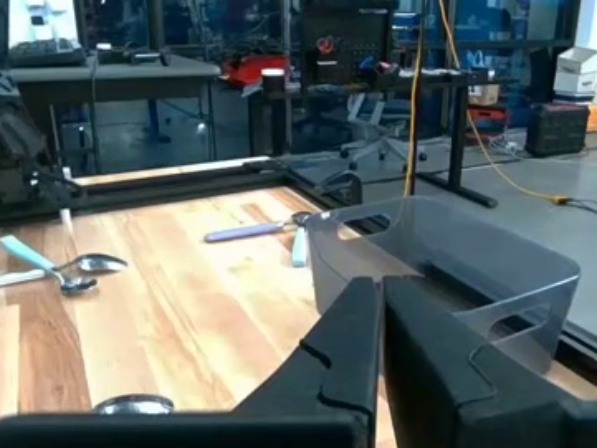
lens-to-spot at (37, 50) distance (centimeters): 117.5
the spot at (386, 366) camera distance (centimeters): 9.1
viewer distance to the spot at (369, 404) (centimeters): 6.0
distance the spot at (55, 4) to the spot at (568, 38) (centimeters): 515.2
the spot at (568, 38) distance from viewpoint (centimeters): 506.0
